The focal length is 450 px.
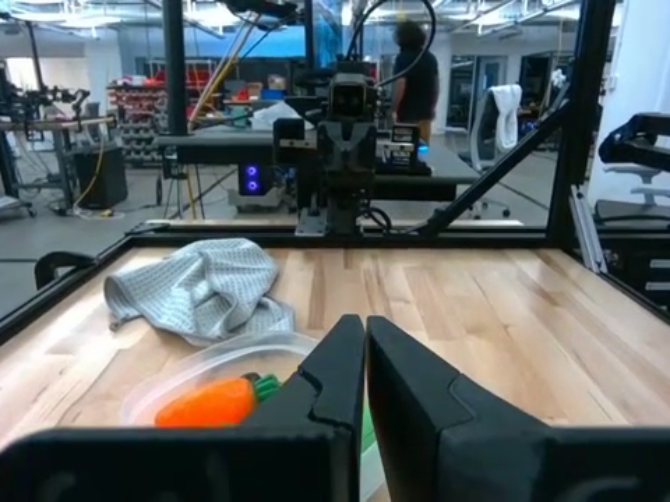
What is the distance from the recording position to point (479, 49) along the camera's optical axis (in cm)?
438.5

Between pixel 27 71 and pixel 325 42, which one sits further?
pixel 27 71

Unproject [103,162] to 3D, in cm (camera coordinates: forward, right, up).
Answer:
(365.0, -190.3, 72.8)

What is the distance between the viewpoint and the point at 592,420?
14.69 inches

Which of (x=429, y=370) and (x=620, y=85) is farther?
(x=620, y=85)

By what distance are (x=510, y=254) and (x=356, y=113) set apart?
36.6 centimetres

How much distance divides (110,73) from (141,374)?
5168 millimetres

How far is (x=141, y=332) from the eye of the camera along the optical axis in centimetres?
50.5

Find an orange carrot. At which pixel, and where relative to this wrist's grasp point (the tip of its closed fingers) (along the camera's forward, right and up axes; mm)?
(214,402), offset (220, -97, -92)

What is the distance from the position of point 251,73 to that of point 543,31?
109.25 inches

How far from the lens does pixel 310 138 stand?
0.61m

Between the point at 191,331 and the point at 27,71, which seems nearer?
the point at 191,331

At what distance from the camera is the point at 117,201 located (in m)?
3.90

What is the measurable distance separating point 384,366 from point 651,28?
404.9cm

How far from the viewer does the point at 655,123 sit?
76.7 cm

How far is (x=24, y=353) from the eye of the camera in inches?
17.96

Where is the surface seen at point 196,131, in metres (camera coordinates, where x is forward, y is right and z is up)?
(1.221, -0.380, 0.325)

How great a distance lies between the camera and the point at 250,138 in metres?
1.10
